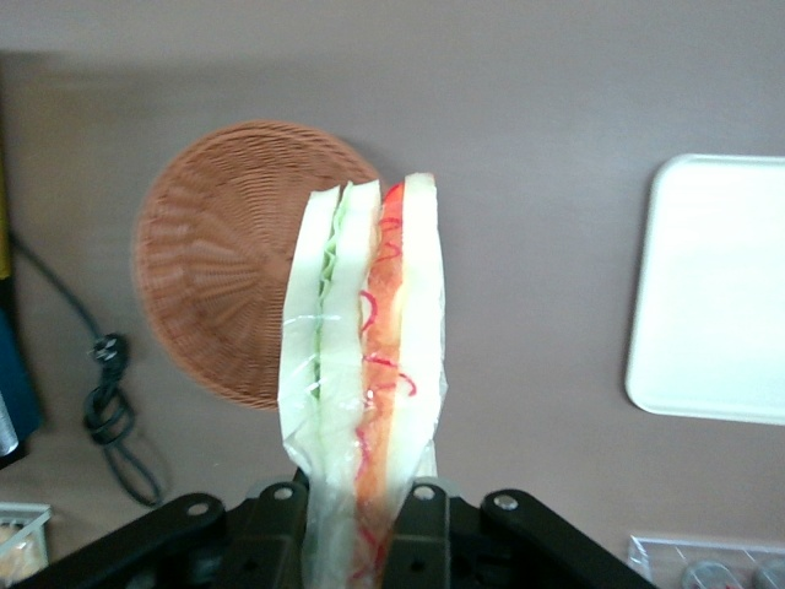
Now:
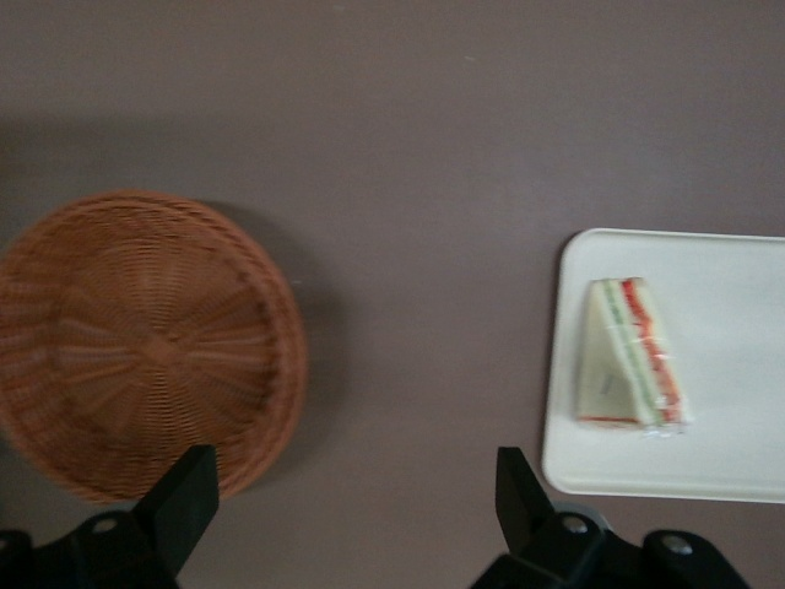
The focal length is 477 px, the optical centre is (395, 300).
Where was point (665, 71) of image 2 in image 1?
out of view
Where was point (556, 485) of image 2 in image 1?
[638, 404]
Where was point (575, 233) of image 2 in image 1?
[666, 160]
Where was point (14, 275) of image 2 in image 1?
[162, 198]
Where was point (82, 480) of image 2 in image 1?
[215, 378]
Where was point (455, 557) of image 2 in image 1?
[538, 469]
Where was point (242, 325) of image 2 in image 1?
hidden
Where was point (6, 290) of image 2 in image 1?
[156, 211]
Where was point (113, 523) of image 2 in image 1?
on the gripper
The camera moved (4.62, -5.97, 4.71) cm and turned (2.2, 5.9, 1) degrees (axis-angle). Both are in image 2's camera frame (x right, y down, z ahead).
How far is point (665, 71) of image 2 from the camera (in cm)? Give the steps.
In image 1: out of view, so can't triangulate
Estimated depth ≈ 43.5 cm
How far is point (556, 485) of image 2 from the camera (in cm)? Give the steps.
In image 1: (638, 404)
Lens distortion: small
With the camera's turn undone = (638, 404) rotated by (-2.2, -5.9, -1) degrees = (583, 414)
Disparity in y = 414 - 485 = -71 px
Pixels from centre = 414 - 300 = 114 px
Depth = (focal length × move down - pixels from centre × move ahead) / disparity = (477 × (-5.97) - 114 × 4.71) / (-71) = (-2847.69 - 536.94) / (-71) = -3384.63 / (-71) = 47.7 cm
